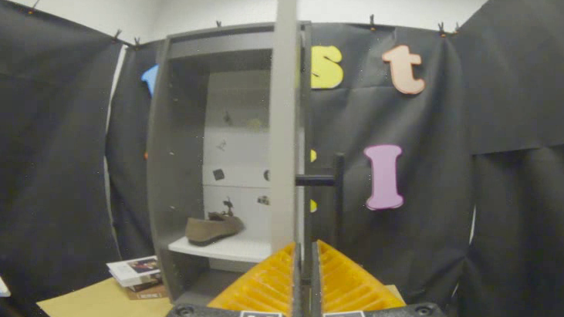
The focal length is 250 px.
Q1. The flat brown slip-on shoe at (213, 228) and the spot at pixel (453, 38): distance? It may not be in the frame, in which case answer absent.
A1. ~52.3 inches

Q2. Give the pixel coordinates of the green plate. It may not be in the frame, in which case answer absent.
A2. absent

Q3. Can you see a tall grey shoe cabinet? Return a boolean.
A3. true

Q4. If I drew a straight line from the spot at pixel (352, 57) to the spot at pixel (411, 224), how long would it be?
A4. ~35.2 inches

